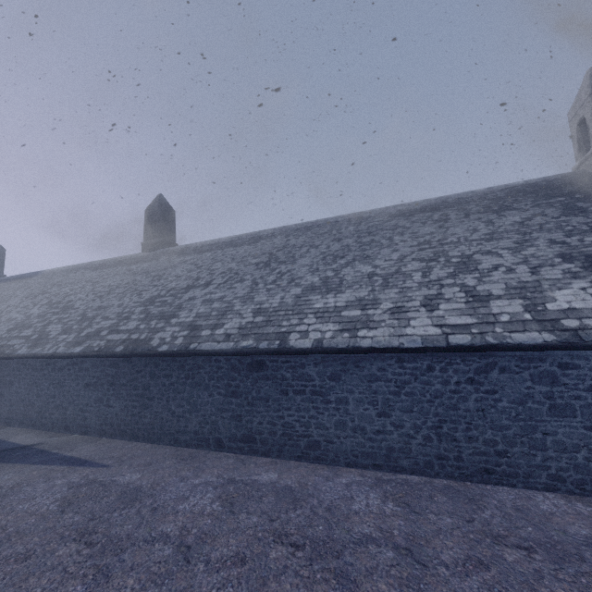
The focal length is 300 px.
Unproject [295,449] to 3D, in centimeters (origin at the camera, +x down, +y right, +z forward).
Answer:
(398, -1, 770)

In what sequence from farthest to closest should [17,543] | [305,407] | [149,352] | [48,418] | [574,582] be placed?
[48,418] > [149,352] > [305,407] > [17,543] > [574,582]

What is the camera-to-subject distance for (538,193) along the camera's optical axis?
35.7 feet

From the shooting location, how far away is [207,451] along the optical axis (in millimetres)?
8539

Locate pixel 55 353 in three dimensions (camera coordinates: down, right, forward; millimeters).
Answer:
(2211, -9180, 11320)

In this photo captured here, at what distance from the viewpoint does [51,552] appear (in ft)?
15.1

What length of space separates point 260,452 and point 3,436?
1017 centimetres

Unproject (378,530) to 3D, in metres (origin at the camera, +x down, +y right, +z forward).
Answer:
(3.82, 1.35, 4.83)

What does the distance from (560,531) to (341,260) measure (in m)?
8.43

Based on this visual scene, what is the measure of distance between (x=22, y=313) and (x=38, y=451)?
35.7ft

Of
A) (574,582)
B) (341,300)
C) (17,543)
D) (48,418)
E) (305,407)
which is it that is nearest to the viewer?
(574,582)

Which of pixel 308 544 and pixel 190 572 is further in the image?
pixel 308 544

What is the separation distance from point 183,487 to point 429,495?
5.16m

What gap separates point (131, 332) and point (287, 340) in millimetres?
6558

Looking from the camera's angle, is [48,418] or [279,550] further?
[48,418]

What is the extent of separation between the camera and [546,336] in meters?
6.02

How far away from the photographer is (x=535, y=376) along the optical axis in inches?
239

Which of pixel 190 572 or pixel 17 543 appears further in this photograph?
pixel 17 543

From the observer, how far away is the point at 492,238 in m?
9.39

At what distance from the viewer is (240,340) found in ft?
28.8

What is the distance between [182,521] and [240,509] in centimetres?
101

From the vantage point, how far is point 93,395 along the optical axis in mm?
10594

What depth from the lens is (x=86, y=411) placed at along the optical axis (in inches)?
419
